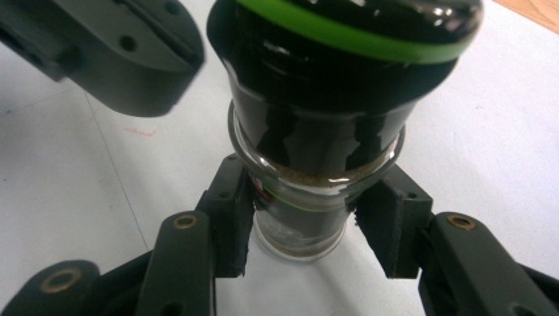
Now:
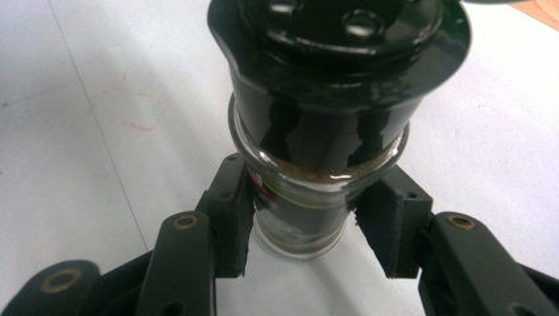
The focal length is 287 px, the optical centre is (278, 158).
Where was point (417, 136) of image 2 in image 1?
[415, 137]
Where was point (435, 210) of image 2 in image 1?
[435, 210]
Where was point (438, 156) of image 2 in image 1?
[437, 157]
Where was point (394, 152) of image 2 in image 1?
[391, 154]
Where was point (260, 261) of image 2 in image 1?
[261, 263]
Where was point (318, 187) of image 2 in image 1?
[317, 191]
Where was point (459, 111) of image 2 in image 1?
[457, 112]
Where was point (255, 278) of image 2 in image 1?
[255, 280]
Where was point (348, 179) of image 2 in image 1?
[347, 182]
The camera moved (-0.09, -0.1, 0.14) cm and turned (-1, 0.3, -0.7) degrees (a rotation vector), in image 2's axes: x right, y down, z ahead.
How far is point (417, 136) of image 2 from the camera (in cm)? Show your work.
In image 1: (415, 137)
Lens distortion: small
With the camera's turn undone = (415, 137) rotated by (1, -0.3, 0.7) degrees = (414, 134)
Parallax in x = 414 − 417 = -3 px, too small to triangulate
Depth by eye ≈ 15.5 cm
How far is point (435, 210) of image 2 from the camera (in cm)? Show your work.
In image 1: (435, 210)
Lens distortion: small
With the camera's turn undone = (435, 210) rotated by (1, -0.3, 0.7) degrees = (432, 207)
Parallax in x = 432 − 435 = -3 px, too small to triangulate
Depth by eye ≈ 13.4 cm
